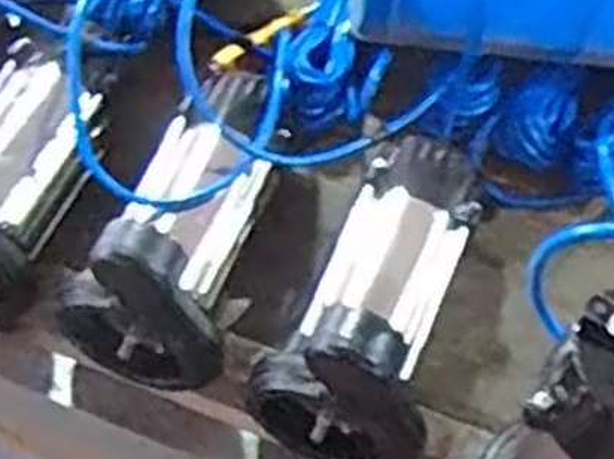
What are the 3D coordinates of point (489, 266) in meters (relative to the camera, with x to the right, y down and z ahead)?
(0.149, 0.029, 0.875)

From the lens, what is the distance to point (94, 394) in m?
0.801

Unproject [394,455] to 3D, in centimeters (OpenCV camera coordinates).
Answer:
(5.9, 15.3, 73.5)

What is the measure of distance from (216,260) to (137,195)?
2.95 inches

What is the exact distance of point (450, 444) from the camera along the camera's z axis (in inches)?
30.31

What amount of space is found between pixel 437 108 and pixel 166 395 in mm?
315

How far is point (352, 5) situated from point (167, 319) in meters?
0.338

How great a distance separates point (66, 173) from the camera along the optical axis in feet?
2.775

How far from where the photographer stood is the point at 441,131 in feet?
2.901

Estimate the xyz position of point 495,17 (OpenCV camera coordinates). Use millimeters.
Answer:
(158, -178, 887)

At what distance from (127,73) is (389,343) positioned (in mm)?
349

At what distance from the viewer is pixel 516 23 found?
89.1 cm

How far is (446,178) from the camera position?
0.811 metres

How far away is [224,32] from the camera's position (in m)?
0.935

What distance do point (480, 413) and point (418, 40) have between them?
1.062 ft

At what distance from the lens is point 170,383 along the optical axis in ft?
2.599

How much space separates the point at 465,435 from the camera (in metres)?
0.781
